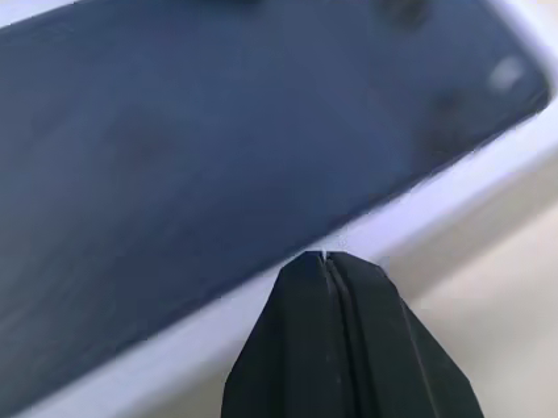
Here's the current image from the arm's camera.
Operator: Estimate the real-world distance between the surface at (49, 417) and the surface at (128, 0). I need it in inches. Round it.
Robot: 4 in
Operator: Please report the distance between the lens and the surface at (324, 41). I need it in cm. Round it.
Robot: 12 cm
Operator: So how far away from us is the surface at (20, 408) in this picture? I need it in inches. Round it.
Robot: 3 in
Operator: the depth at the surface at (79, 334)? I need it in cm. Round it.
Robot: 9 cm
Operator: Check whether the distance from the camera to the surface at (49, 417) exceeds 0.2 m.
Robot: No
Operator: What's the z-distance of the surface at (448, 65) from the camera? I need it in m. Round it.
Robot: 0.13 m
